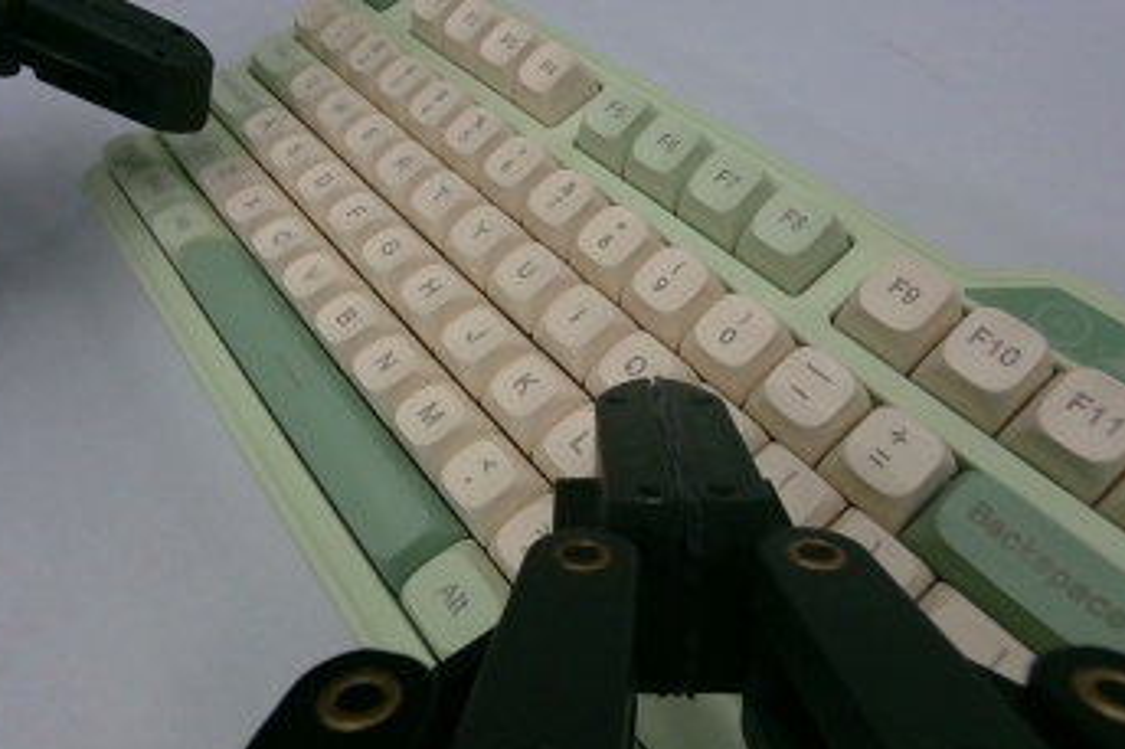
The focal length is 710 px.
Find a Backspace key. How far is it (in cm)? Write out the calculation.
Position in the image: (1048, 567)
Endpoints: (1005, 629), (1072, 537)
Size in pixels = sqrt((1072 - 1005)^2 + (629 - 537)^2) = 114 px
Physical size ≈ 1.8 cm
Depth = focal length * physical size / size in pixels = 710 * 1.8 / 114 = 11.2 cm
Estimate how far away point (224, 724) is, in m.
0.15
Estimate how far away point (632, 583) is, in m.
0.07
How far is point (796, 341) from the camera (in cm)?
14.8
